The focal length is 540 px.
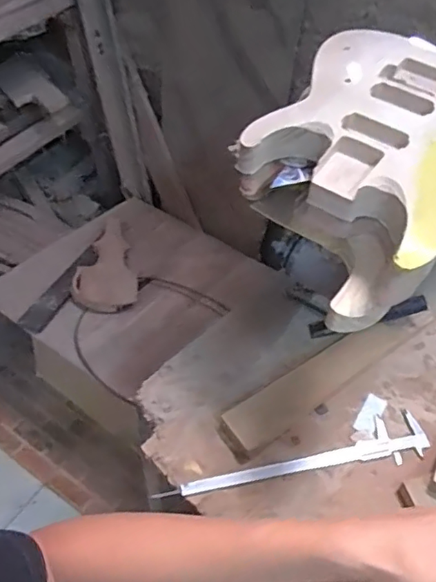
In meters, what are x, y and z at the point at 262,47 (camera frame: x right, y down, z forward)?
(0.111, -0.607, 1.352)

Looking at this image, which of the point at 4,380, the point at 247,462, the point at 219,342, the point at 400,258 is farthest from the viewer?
the point at 4,380

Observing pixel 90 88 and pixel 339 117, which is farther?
pixel 90 88

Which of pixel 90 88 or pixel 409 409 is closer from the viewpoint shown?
pixel 409 409

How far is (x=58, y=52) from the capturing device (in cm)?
151.9

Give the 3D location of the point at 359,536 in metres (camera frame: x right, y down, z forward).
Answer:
(0.094, 0.162, 0.352)

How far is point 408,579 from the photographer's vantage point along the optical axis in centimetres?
33.4

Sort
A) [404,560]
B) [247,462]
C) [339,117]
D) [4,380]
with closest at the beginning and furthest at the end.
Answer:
[404,560] → [339,117] → [247,462] → [4,380]

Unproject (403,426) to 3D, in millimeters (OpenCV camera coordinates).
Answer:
(298, 217, 854)

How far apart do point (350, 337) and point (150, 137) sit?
104.8 cm

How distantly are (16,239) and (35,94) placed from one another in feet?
1.394

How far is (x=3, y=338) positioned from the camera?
1.675 meters

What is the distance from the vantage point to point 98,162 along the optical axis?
1.810 meters

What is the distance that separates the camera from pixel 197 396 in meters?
0.879

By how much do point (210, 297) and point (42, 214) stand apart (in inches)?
26.39

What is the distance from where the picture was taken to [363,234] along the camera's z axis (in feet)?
2.237

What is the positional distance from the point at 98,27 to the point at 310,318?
1.082 meters

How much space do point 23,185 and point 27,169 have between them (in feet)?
0.379

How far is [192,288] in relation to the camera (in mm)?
1519

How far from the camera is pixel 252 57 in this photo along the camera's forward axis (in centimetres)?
139.2

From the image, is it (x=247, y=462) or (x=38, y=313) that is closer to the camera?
(x=247, y=462)

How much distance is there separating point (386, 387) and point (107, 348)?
70.7 cm

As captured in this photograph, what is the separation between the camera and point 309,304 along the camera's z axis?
3.315ft
